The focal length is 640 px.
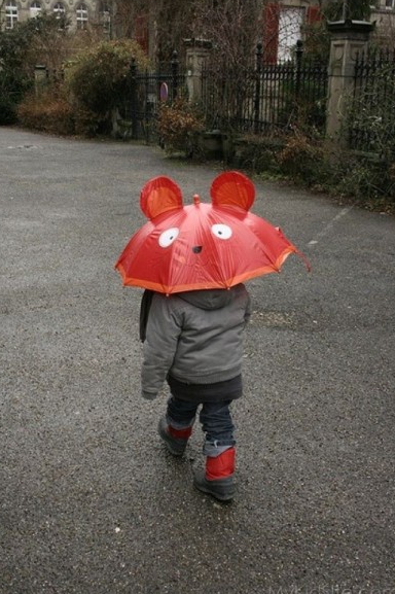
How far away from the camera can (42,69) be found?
1028 inches

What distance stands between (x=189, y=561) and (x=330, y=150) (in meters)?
8.81

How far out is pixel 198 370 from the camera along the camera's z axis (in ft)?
8.57

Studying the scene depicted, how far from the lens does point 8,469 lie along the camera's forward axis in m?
2.97

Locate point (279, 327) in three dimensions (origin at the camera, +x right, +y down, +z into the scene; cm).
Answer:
(61, 23, 480)

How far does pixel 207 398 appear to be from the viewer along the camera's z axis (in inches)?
106

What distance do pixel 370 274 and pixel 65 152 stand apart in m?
12.0

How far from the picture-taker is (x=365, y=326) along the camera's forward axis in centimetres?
486

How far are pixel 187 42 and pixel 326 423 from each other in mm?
12901

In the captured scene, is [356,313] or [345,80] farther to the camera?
[345,80]

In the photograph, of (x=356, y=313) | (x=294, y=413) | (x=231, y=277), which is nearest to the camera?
(x=231, y=277)

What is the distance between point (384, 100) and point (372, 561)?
26.9 ft

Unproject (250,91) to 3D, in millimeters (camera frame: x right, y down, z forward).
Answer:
(1063, -4128, 12868)

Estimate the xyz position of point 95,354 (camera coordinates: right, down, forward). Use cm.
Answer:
(-68, 38, 426)

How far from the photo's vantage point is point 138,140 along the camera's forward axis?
19.6m

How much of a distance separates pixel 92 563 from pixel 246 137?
11.0m

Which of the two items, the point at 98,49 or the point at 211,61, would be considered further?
the point at 98,49

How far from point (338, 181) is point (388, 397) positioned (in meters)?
7.09

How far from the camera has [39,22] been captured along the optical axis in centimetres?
2870

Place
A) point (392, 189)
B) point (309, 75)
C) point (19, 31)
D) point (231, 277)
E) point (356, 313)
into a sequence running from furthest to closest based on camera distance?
point (19, 31), point (309, 75), point (392, 189), point (356, 313), point (231, 277)

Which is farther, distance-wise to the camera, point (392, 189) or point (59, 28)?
point (59, 28)

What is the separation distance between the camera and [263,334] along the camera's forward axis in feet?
15.3

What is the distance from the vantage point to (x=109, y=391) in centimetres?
373
